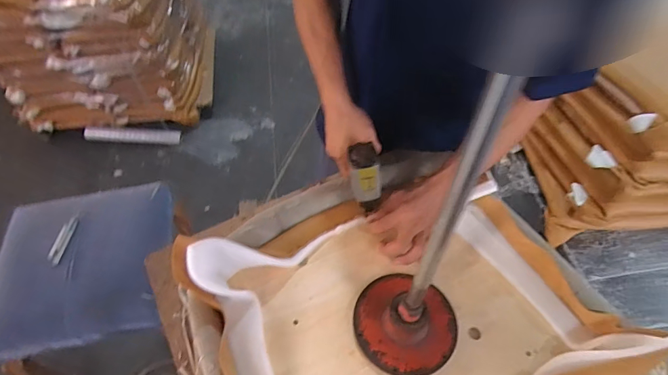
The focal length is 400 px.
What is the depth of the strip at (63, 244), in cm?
110.4
